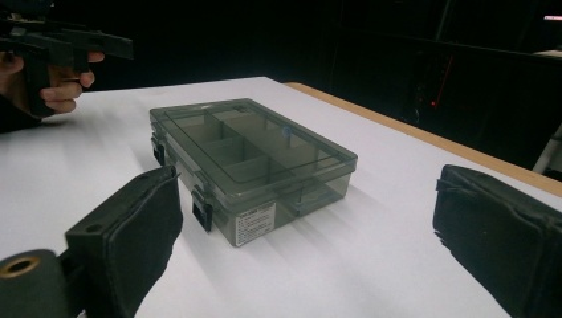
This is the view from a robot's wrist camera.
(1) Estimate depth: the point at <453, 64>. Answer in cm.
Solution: 165.1 cm
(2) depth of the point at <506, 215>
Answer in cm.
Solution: 6.7 cm
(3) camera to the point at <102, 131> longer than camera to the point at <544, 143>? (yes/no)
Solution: no
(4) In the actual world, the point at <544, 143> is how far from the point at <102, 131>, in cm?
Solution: 181.0 cm
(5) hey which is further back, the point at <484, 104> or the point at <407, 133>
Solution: the point at <484, 104>
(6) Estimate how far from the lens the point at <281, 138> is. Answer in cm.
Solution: 33.0 cm
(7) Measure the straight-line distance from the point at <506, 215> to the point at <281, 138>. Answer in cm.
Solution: 27.1 cm
